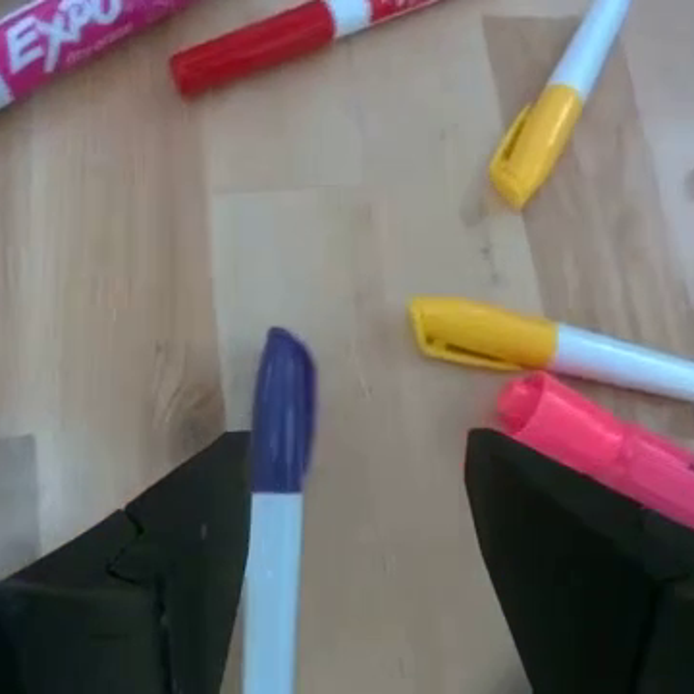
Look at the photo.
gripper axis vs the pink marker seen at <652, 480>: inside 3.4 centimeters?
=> No
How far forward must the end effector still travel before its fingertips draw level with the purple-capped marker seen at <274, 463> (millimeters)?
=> 25 millimeters
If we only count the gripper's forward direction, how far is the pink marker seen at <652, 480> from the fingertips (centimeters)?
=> 3.2 centimeters
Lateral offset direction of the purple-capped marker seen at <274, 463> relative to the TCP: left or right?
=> Left
